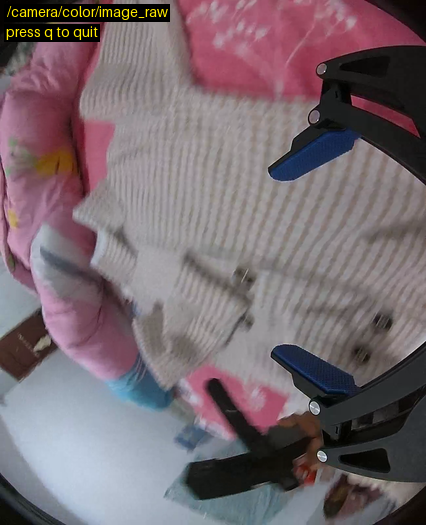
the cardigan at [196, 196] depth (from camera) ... 8.8 inches
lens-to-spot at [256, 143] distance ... 6.0 inches
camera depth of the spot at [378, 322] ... 6.3 inches
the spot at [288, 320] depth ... 8.9 inches
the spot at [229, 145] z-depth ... 6.7 inches
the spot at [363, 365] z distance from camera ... 7.2 inches
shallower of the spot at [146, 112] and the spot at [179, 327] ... The spot at [146, 112]
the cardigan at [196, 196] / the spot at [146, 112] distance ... 5.3 inches
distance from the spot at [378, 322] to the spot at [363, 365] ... 2.8 inches
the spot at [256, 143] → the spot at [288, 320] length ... 7.7 inches
